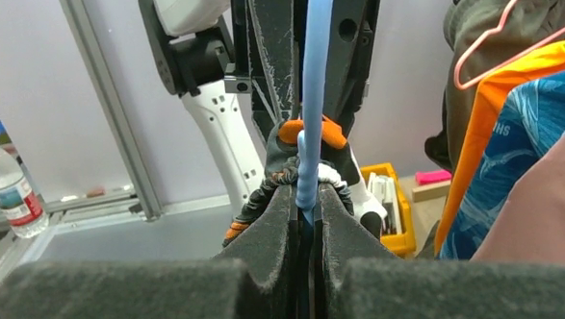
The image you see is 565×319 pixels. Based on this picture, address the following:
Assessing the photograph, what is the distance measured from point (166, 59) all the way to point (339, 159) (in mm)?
376

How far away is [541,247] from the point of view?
26.9 cm

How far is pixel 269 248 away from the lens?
0.280 ft

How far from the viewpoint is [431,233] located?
680 mm

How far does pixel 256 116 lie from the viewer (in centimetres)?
22.5

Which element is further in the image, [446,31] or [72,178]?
[72,178]

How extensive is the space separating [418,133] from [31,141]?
90.2 centimetres

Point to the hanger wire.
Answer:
(319, 50)

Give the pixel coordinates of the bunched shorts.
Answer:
[276,178]

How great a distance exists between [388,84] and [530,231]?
0.590 meters

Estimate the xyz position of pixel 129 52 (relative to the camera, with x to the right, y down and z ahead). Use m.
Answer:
(-0.274, -0.193, 0.762)

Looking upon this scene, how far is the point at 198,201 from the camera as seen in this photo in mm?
919

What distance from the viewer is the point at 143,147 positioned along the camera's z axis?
860 millimetres

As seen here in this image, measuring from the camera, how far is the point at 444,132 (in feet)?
1.555

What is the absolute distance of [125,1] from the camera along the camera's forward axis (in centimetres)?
71.6

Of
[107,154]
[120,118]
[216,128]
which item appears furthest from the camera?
[107,154]

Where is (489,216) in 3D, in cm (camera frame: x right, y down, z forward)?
(17.6, 4.9, 34.4)

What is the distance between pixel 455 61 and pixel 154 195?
0.671 meters

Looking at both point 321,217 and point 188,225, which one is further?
point 188,225
